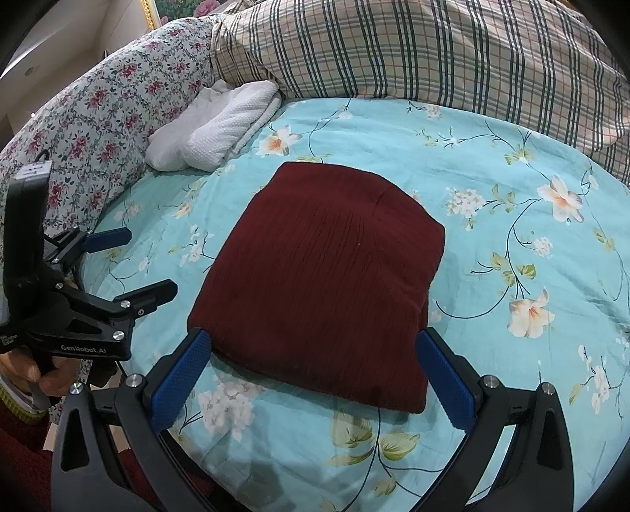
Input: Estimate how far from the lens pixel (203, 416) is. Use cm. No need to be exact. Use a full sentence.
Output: Pixel (203, 416) lies at roughly 19 centimeters from the camera.
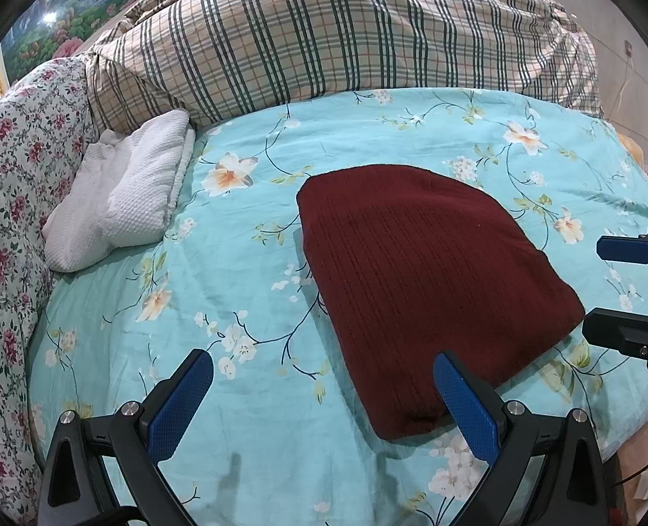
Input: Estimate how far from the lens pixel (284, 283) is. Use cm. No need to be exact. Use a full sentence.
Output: Pixel (284, 283) lies at roughly 28 centimeters from the camera.
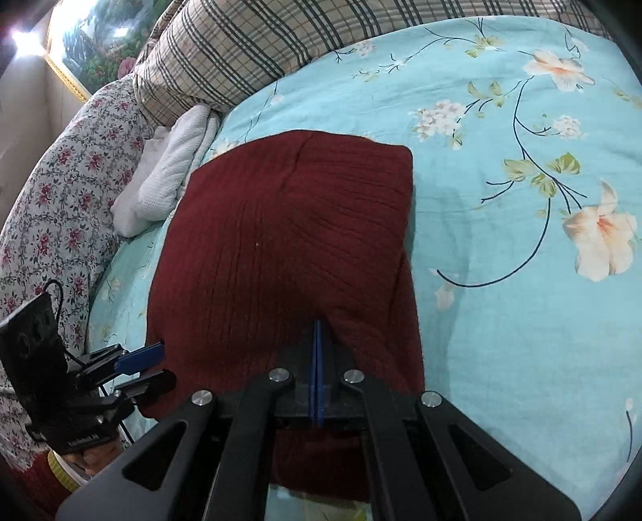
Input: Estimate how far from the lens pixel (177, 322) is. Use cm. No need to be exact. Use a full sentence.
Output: Pixel (177, 322) lies at roughly 14 centimeters from the camera.
